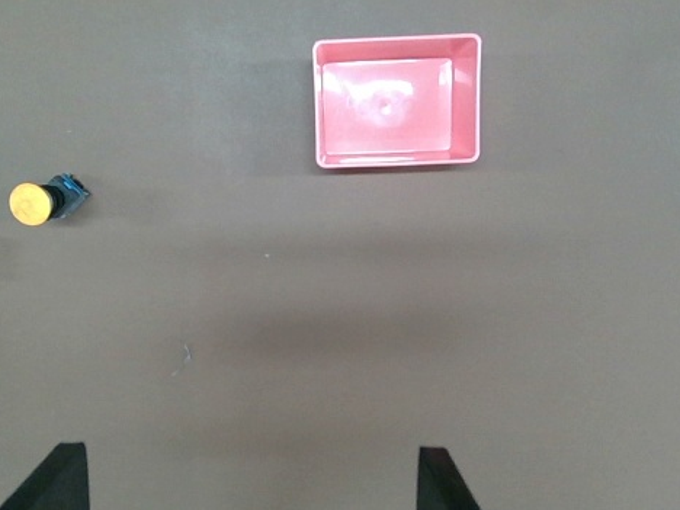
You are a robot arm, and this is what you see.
### I need the actual distance from the surface at (x=343, y=214) to the surface at (x=506, y=151), not the on-screen one. Tell me briefly.
Straight line: 17.4 cm.

### At what distance from the camera does the surface at (x=13, y=179) appear? Tell me briefly.
Roughly 55.5 cm.

### Compute the depth of the surface at (x=506, y=151) in camera coordinates. Tell me briefly.
Estimated at 57.6 cm.

### Determine whether the surface at (x=162, y=345) is located at a distance greater than 100 cm from the camera. Answer yes or no.
no

